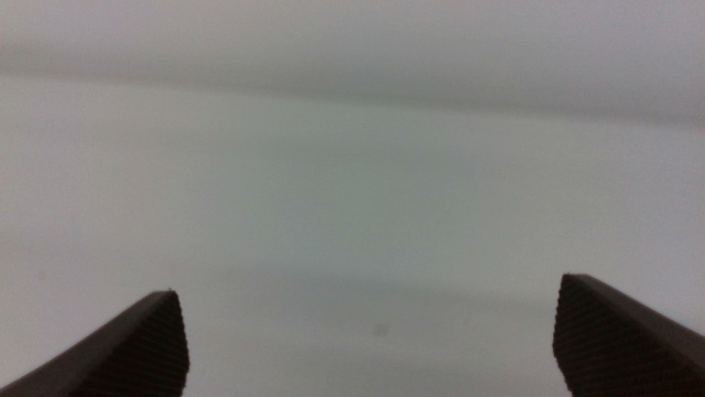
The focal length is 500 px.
**Report the point-to-point distance between pixel x=140, y=376 and pixel x=598, y=124. Use centimeters. Roughly is fine. Leave out the unit.**
57

**Find the difference in distance from the camera, pixel x=598, y=193 versus pixel x=653, y=260. Use centimeters. Roughly is fine. Leave out the unit.**
7

**Of the two, pixel x=360, y=282 and pixel x=602, y=109, which is closest to the camera?**
pixel x=360, y=282

**Give the 3D distance separating pixel x=598, y=193 and pixel x=602, y=109. Use centimeters. Roughly is fine. Leave out the unit.**
21

**Q: distance between pixel x=653, y=260 and pixel x=360, y=282? Use centimeters. Roughly is fine. Leave out the unit.**
22

**Tell me the distance between the camera and pixel x=598, y=124. Use centimeters. Roughly is fine. Leave out the unit.**
55

